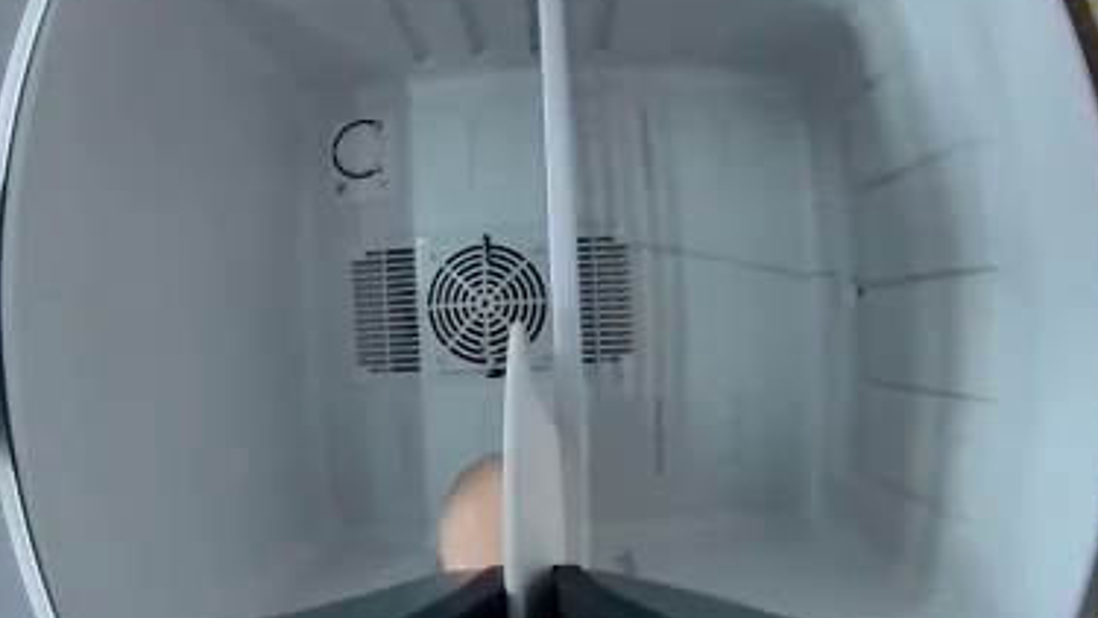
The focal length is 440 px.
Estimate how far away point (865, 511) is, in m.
0.248
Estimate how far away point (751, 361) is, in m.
0.297
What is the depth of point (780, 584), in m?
0.229
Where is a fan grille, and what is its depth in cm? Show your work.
Location: (487, 288)
Endpoints: (442, 346), (527, 261)
Size in pixels = sqrt((527 - 442)^2 + (346 - 261)^2) = 120 px
Actual size: about 8.1 cm
Distance = focal length * actual size / size in pixels = 440 * 8.1 / 120 = 29.7 cm
